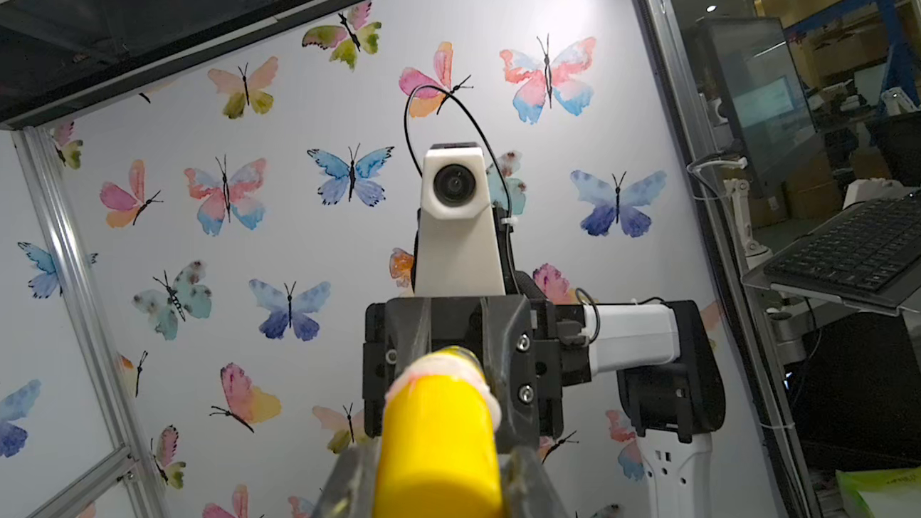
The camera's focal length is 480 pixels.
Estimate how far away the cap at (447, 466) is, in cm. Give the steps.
Actual span ~ 2.1 cm
Edges: (378, 463), (499, 469)
Span in pixels = sqrt((499 - 378)**2 + (469 - 463)**2) = 121 px
Distance = focal length * actual span / span in pixels = 480 * 2.1 / 121 = 8.3 cm
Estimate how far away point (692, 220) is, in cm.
74.5
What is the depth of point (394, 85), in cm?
77.2
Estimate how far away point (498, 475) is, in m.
0.09
